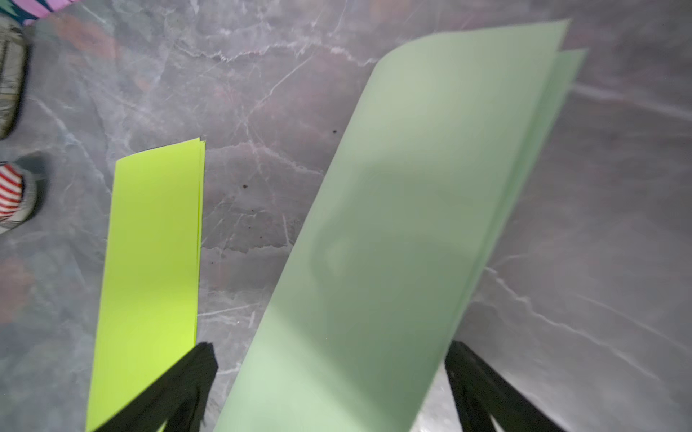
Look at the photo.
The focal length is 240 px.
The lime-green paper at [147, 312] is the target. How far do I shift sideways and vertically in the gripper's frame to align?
Left: 152 millimetres / down: 66 millimetres.
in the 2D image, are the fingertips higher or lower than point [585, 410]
Higher.
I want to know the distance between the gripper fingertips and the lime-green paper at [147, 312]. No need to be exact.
185 millimetres.
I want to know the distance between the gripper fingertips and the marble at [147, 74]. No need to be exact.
309 millimetres.
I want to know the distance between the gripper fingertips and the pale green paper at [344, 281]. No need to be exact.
57 millimetres.
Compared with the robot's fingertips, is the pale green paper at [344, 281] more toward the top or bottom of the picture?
Top.
